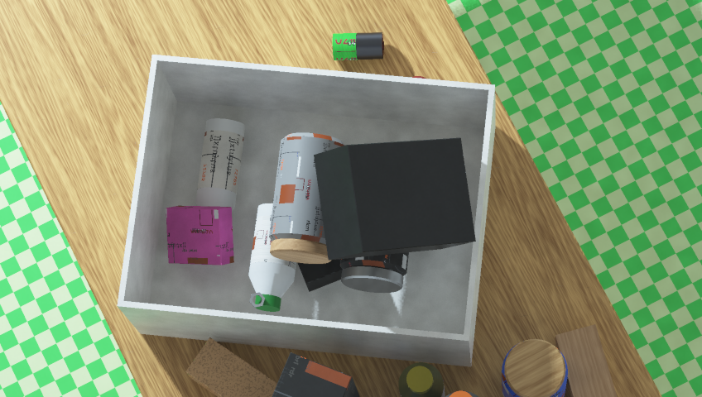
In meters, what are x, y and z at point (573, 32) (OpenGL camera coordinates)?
(0.344, 0.257, -3.519)

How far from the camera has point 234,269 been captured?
2745mm

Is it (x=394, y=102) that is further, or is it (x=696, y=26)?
(x=696, y=26)

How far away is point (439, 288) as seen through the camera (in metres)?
2.723

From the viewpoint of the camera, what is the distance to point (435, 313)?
271.6 cm

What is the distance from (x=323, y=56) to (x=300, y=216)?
301 mm

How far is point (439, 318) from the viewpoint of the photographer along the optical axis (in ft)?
8.904

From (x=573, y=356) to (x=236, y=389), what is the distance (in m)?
0.397

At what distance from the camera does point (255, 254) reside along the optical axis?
2649 mm

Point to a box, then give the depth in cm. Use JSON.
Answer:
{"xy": [228, 374], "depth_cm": 266.8}

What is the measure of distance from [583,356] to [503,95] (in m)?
0.903

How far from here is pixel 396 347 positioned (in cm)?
263.0

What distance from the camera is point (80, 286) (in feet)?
11.389

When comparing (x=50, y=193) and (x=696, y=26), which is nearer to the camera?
(x=50, y=193)

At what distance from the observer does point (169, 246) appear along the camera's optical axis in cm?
271.4

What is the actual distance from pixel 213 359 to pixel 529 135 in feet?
3.160

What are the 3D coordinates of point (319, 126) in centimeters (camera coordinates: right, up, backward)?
(-3.9, 8.9, -278.2)
